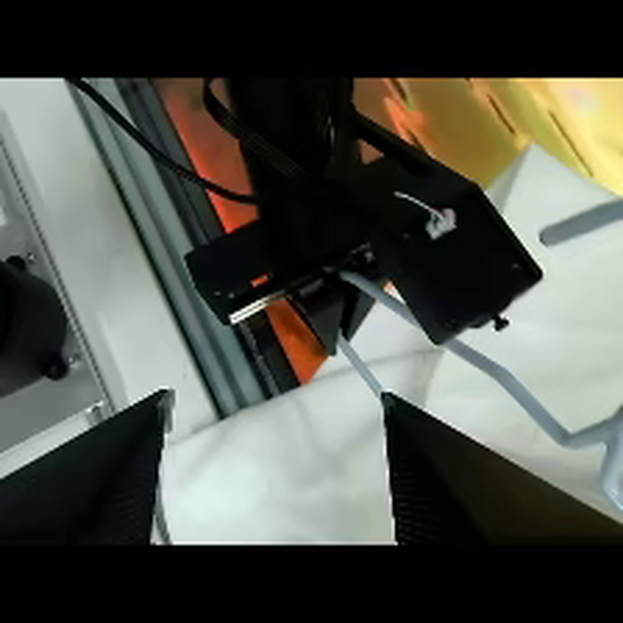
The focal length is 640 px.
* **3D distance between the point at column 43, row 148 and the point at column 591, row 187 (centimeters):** 49.8
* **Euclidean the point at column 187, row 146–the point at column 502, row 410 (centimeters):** 37.2
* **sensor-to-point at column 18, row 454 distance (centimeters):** 57.5
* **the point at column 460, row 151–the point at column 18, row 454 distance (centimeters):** 48.4
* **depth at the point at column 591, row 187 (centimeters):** 52.2
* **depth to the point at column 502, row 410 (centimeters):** 49.6
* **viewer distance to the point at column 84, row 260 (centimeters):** 59.3
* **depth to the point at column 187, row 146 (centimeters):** 61.0
